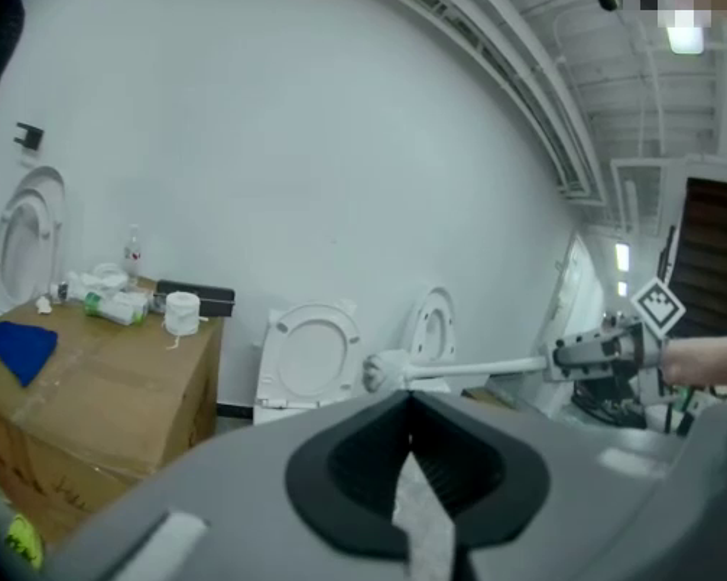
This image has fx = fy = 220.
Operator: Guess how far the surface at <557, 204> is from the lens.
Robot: 72.6 in
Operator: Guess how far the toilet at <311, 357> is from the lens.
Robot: 32.0 in
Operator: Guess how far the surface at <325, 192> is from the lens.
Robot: 39.1 in
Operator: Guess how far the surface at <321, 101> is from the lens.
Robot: 34.1 in
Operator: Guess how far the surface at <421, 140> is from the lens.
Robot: 43.0 in
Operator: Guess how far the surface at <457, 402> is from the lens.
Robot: 3.5 in
